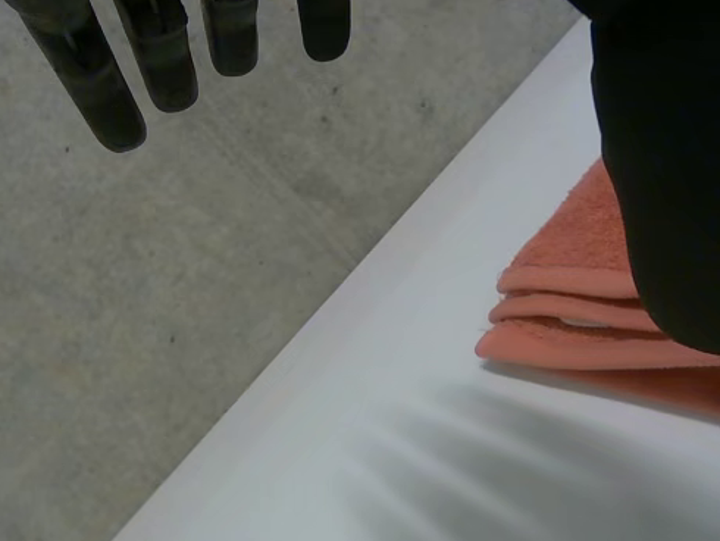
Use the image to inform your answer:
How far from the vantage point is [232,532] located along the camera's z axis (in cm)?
40.2

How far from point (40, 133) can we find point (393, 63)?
415 millimetres

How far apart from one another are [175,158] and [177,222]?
7.2cm

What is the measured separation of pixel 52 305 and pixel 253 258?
8.51 inches

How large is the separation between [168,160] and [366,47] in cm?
28.2

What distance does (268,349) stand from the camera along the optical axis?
0.664 metres

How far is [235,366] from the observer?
2.138 feet

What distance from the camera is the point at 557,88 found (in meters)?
0.648

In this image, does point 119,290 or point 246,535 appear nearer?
point 246,535

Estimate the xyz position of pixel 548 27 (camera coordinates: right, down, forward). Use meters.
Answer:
(0.264, -0.341, 0.815)

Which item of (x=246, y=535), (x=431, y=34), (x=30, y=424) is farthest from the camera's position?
(x=431, y=34)

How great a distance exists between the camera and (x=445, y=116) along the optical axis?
754mm

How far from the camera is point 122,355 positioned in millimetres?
610

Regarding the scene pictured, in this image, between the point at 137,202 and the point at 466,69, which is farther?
the point at 466,69

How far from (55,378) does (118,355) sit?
0.065 meters

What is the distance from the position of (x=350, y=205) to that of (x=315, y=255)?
0.076 m

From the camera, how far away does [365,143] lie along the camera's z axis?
0.713 m

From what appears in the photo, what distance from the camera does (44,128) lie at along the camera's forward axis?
0.585 meters

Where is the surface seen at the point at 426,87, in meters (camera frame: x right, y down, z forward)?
(0.085, -0.235, 0.745)

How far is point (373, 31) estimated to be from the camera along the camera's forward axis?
719 mm

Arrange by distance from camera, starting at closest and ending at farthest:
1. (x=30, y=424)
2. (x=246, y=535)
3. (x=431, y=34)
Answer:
1. (x=246, y=535)
2. (x=30, y=424)
3. (x=431, y=34)

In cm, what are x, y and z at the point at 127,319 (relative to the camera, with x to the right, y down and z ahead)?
(-25.1, 5.3, 61.2)

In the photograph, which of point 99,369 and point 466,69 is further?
point 466,69
